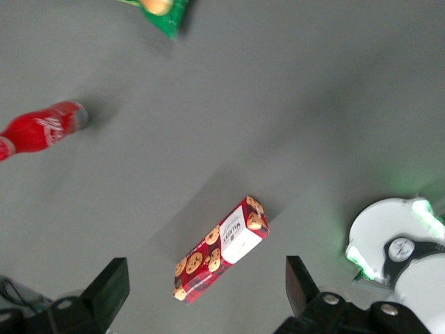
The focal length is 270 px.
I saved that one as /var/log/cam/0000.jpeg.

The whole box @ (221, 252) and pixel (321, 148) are 267 mm apart.
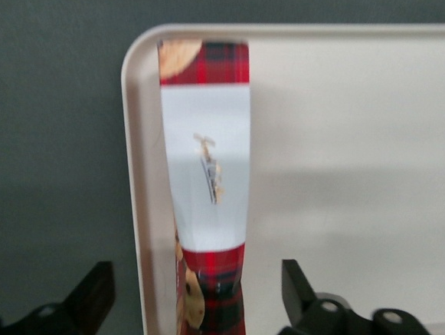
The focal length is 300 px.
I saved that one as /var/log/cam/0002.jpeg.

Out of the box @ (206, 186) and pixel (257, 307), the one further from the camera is pixel (257, 307).
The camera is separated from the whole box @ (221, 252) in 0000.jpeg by 493 mm.
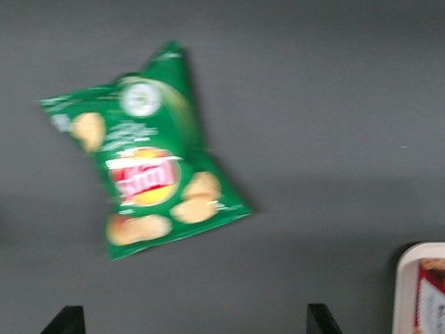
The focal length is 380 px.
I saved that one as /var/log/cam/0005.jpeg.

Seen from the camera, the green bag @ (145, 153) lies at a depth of 409 mm.
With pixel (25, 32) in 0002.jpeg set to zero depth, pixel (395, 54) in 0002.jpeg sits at 32 mm.
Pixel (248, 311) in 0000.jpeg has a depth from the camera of 692 mm.
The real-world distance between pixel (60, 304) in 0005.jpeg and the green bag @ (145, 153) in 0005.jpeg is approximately 238 mm.
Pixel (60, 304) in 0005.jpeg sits 479 mm from the camera.
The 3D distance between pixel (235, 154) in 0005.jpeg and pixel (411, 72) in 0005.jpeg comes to 213 mm.
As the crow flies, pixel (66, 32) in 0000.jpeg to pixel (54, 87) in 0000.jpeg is 92 mm.
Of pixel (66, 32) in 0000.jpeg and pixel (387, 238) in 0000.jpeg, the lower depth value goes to pixel (66, 32) in 0000.jpeg.
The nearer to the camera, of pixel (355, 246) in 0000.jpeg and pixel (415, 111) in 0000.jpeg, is pixel (415, 111) in 0000.jpeg.
